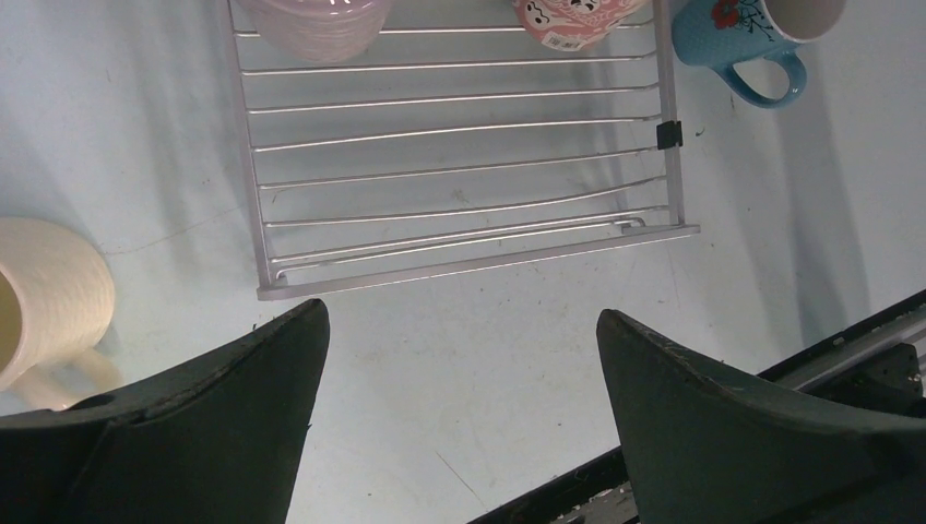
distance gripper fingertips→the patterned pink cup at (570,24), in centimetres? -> Estimated at 24.5 centimeters.
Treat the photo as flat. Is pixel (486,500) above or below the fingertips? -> In the photo, pixel (486,500) is below the fingertips.
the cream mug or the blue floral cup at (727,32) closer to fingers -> closer: the cream mug
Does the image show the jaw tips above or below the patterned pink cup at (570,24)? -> In the image, the jaw tips are below the patterned pink cup at (570,24).
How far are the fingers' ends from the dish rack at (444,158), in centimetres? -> Something like 24.4 centimeters.
